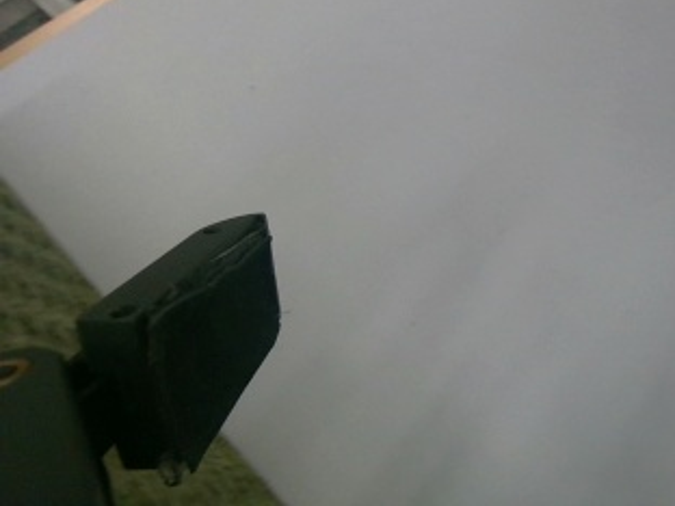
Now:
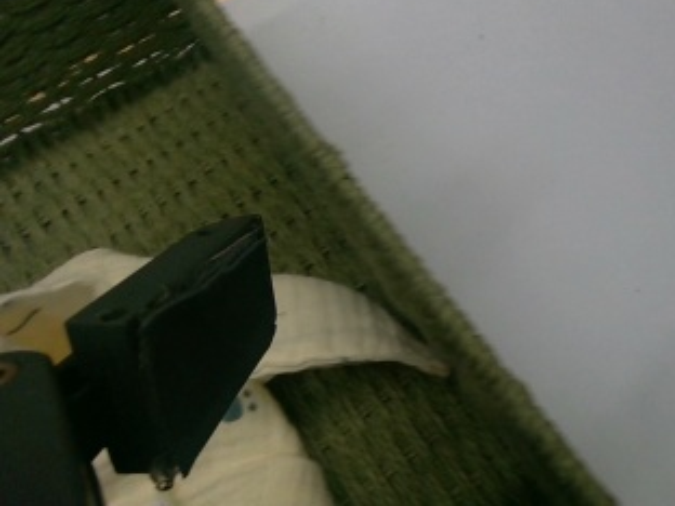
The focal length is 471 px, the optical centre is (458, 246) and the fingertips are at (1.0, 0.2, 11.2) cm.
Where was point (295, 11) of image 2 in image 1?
[51, 93]
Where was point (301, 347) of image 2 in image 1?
out of view
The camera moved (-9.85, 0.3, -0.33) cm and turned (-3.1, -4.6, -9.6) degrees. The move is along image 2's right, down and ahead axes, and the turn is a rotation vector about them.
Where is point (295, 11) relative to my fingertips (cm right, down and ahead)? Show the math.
Match in image 1: (51, 93)
Lens distortion: small
Without the rotation = (51, 93) rotated by (3.1, 4.6, 9.6) degrees = (136, 14)
Parallax in x = 136 − 295 = -159 px
Pixels from centre = 136 − 458 = -322 px
Depth = (focal length × move right − pixels from centre × move ahead) ÷ parallax = (471 × (-9.85) − (-322) × (-0.33)) ÷ (-159) = (-4639.35 − 106.26) ÷ (-159) = -4745.61 ÷ (-159) = 29.8 cm
Right of the camera ≈ -10.5 cm
Down from the camera ≈ -15.0 cm
Offset = (right, down, depth) − fingertips = (-10.5, -15.0, 29.8) − (1.0, 0.2, 11.2) = (-11.5, -15.2, 18.6) cm
Is that point where the fingertips would close? no
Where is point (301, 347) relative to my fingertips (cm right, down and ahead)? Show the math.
Match in image 1: out of view, so can't triangulate
Depth by eye ≈ 17.4 cm
Right of the camera = (x − centre x) × depth ÷ focal length = (301 − 458) × 17.4 ÷ 471 = -5.8 cm
Down from the camera = (y − centre y) × depth ÷ focal length = (347 − 246) × 17.4 ÷ 471 = 3.7 cm
Offset = (right, down, depth) − fingertips = (-5.8, 3.7, 17.4) − (1.0, 0.2, 11.2) = (-6.8, 3.5, 6.2) cm
Is that point where the fingertips would close? no
